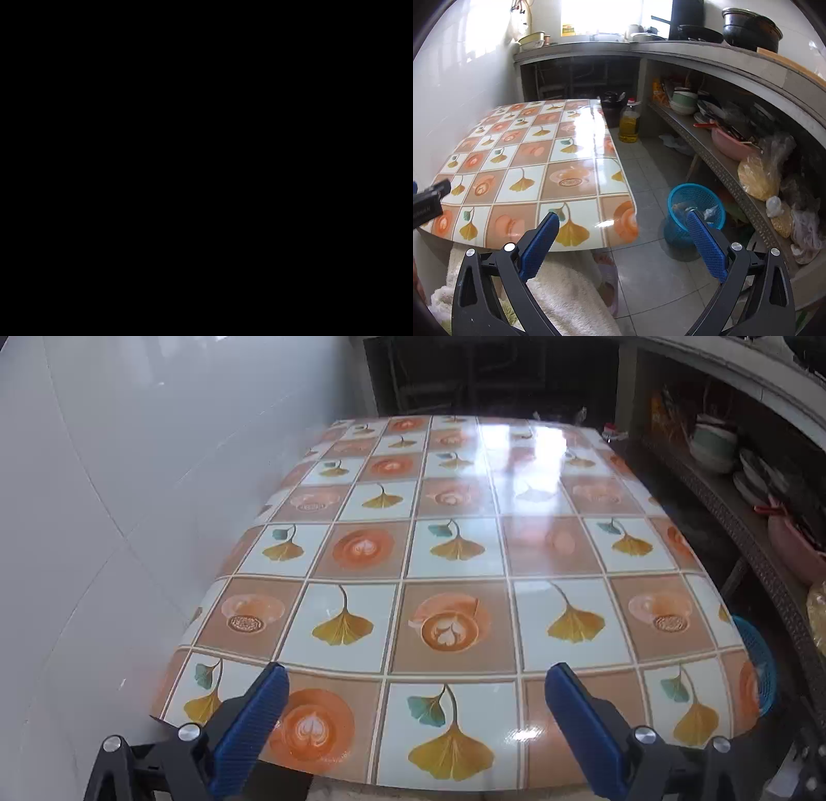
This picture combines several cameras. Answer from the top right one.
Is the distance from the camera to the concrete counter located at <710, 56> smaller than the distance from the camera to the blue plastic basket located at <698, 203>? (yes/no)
Yes

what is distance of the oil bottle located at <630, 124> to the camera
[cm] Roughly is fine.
119 cm

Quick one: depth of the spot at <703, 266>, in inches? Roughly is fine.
22 in

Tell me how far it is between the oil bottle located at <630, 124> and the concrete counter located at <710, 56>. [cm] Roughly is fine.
86 cm

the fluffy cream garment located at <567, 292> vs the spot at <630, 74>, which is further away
The spot at <630, 74>

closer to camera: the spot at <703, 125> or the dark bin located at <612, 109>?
The spot at <703, 125>

